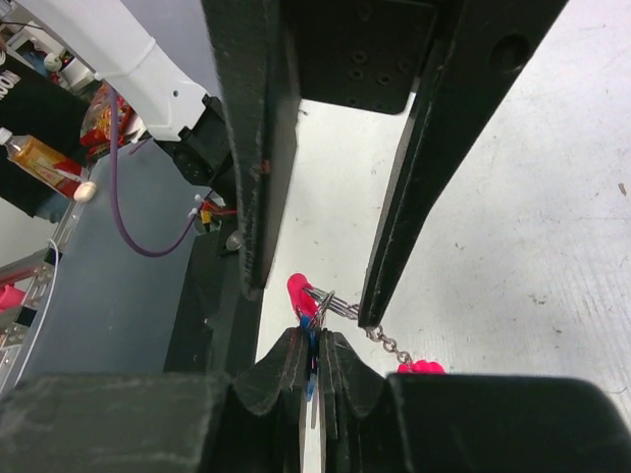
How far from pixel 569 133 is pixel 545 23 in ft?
1.062

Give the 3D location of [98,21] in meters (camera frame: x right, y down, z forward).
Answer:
(-0.187, -0.185, 0.338)

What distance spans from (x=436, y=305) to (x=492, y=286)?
0.152 ft

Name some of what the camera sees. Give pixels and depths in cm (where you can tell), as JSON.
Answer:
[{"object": "pink charm", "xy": [420, 368]}, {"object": "pink key", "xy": [302, 294], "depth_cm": 16.1}, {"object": "short chain", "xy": [387, 346]}, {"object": "thin silvery keyring", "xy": [326, 305]}, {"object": "blue key", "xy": [312, 347]}]

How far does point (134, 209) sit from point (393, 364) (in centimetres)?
59.1

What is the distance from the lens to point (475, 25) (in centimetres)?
8.0

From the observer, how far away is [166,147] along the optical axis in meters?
0.454

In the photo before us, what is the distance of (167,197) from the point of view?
2.241ft

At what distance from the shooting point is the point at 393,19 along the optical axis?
0.092m

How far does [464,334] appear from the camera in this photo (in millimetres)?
308

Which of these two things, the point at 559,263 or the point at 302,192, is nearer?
the point at 559,263

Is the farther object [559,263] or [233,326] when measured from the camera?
[233,326]

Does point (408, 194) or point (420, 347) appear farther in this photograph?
point (420, 347)

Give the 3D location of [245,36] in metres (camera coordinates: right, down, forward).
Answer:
(-0.016, -0.047, 0.093)

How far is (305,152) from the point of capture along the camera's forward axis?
0.550 meters

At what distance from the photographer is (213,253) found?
0.531 metres

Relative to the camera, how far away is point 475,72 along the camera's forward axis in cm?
8.4

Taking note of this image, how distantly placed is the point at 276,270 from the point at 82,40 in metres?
0.289
